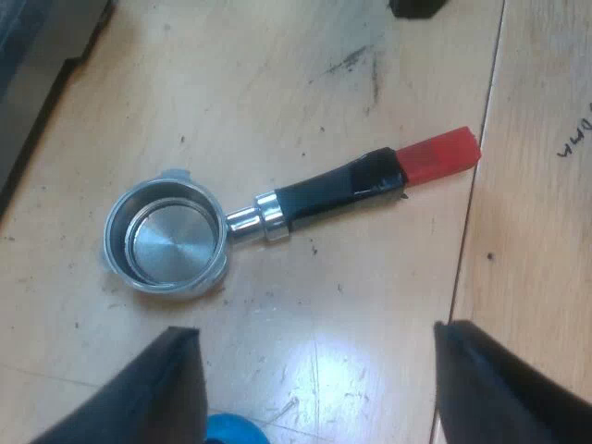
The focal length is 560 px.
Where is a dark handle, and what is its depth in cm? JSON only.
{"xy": [373, 175], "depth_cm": 30.6}
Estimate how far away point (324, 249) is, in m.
0.32
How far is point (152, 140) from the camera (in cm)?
33.6
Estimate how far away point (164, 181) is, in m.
0.28
